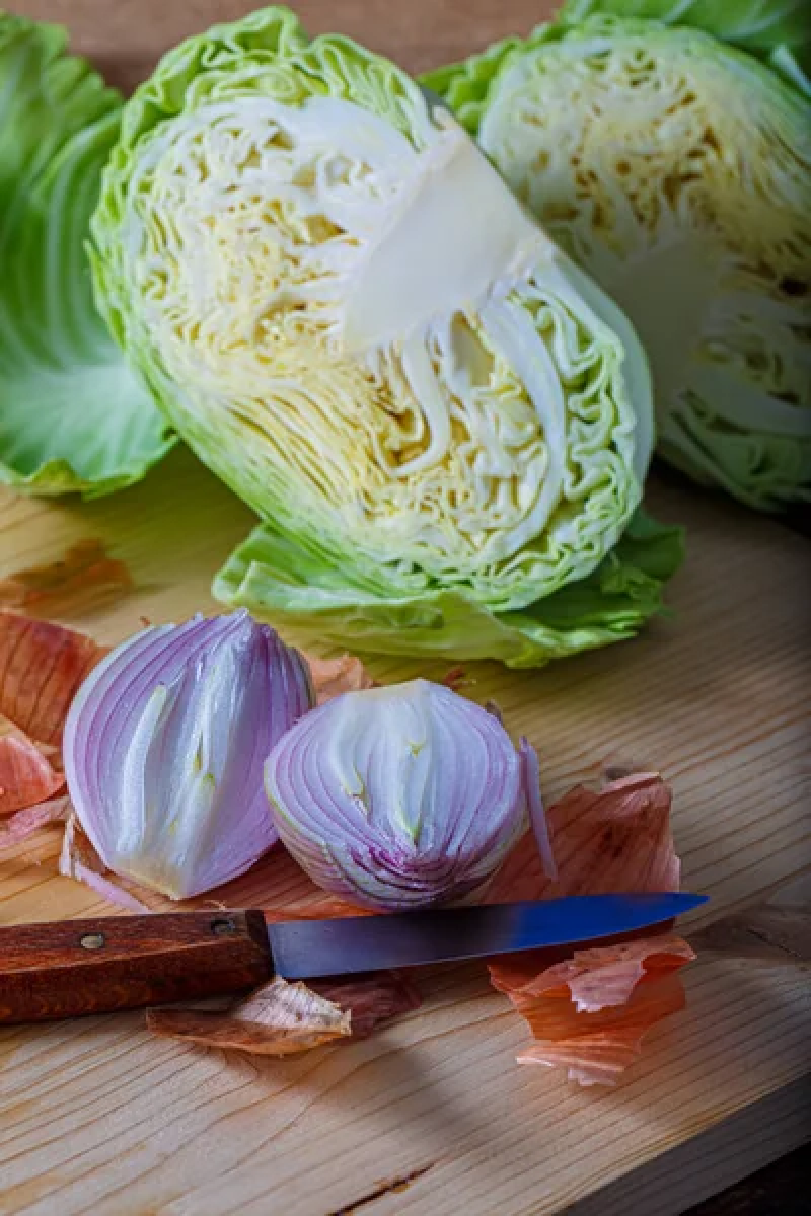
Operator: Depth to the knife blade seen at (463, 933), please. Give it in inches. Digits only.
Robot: 23.0
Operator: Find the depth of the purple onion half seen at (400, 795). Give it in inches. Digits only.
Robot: 23.6
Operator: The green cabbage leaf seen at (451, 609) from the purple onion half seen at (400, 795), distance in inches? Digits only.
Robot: 3.8
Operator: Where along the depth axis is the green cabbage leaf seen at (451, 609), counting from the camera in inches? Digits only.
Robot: 26.9
